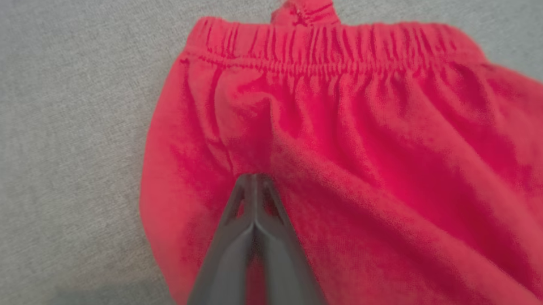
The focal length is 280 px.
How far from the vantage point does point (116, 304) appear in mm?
117

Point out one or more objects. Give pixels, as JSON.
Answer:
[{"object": "elastic waistband", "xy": [327, 39]}]

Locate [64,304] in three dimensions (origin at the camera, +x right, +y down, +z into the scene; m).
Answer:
(-0.091, 0.067, 0.112)

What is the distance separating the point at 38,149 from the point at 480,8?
304 millimetres

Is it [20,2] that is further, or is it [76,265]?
[20,2]

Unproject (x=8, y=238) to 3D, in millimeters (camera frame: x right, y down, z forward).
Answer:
(-118, 38, 113)

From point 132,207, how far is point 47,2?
0.13 metres

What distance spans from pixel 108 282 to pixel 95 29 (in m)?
0.13

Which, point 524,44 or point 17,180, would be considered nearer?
point 17,180

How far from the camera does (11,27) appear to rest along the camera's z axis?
0.14m

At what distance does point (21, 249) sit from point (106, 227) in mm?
37

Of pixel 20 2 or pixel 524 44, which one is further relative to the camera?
pixel 524 44

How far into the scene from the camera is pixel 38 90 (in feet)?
0.43

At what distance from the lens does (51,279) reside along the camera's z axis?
11.3cm

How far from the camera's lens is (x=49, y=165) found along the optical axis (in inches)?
4.88

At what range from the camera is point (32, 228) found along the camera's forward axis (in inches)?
4.57

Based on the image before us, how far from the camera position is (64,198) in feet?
0.40

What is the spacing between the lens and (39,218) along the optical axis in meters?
0.12
